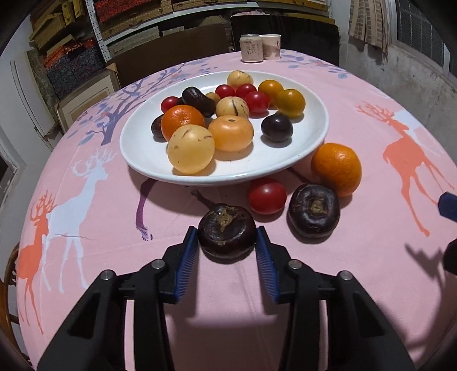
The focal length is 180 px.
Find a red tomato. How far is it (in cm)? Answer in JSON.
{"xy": [267, 195], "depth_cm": 12.4}
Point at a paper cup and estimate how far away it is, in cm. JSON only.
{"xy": [270, 41], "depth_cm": 37.0}
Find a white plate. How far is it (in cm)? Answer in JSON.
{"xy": [145, 153], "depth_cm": 18.1}
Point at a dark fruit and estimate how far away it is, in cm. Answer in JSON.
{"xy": [313, 213], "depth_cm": 11.2}
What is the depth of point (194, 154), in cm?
13.8
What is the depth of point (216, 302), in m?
0.102
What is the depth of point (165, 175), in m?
0.125
